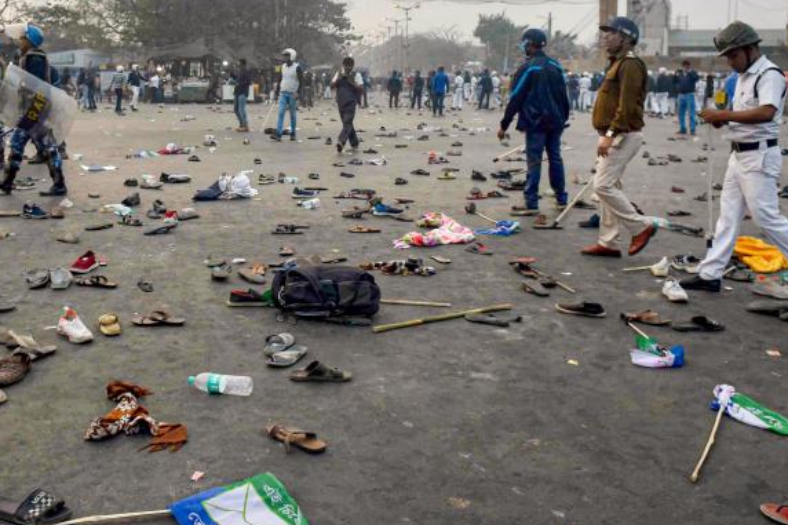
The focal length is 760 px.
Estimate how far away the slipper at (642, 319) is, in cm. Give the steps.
Opposite edges: (619, 313), (671, 321)
Actual span across the line of sight ≈ 34.8 cm
Apparent span = √((671 − 619)² + (321 − 313)²) = 53 px
Distance from the camera = focal length × actual span / apparent span = 760 × 34.8 / 53 = 499.0 cm
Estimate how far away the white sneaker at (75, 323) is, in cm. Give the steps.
Opposite edges: (64, 308), (90, 342)
Actual span across the line of sight ≈ 26.6 cm
Apparent span = √((90 − 64)² + (342 − 308)²) = 43 px
Distance from the camera = focal length × actual span / apparent span = 760 × 26.6 / 43 = 470.1 cm
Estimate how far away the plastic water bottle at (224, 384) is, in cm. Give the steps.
Opposite edges: (187, 381), (253, 387)
Actual span across the line of sight ≈ 33.8 cm
Apparent span = √((253 − 187)² + (387 − 381)²) = 66 px
Distance from the camera = focal length × actual span / apparent span = 760 × 33.8 / 66 = 389.2 cm
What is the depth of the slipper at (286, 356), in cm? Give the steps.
Opposite edges: (266, 363), (307, 351)
Actual span across the line of sight ≈ 24.4 cm
Apparent span = √((307 − 266)² + (363 − 351)²) = 43 px
Distance from the camera = focal length × actual span / apparent span = 760 × 24.4 / 43 = 431.3 cm
